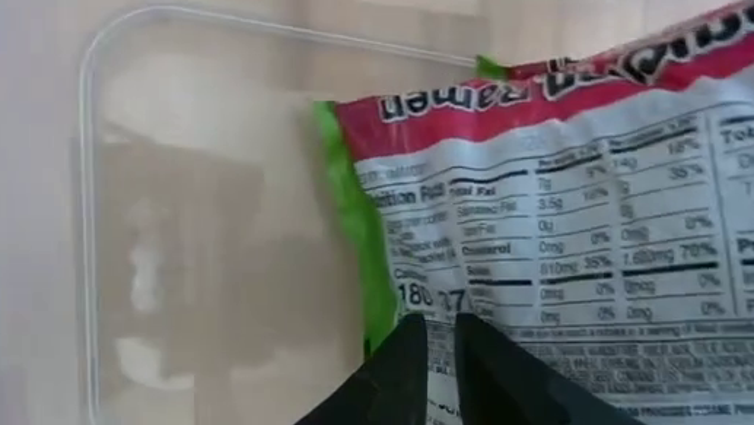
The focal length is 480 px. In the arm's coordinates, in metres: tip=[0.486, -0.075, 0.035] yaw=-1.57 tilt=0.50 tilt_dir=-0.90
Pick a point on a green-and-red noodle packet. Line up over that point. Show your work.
Green-and-red noodle packet: pixel (592, 247)
Where the gripper would land: (388, 306)
Error right in the picture ≈ 0.020 m
Error up in the picture ≈ 0.020 m
Picture right, in the arm's axes = (cos(yaw), sin(yaw)) = (cos(-1.57), sin(-1.57)) = (0.001, -1.000)
Picture up, in the arm's axes = (-sin(yaw), cos(yaw)) = (1.000, 0.001)
Move = error right × picture right + error up × picture up = 0.020 × (0.001, -1.000) + 0.020 × (1.000, 0.001) = (0.020, -0.020) m
Goal = tip + move = (0.486, -0.075) + (0.020, -0.020) = (0.506, -0.095) m
Distance to move = √(0.020² + (-0.020)²) = 0.028 m
Lined up already (within 0.02 m)? 0.028 ≥ 0.02, so no
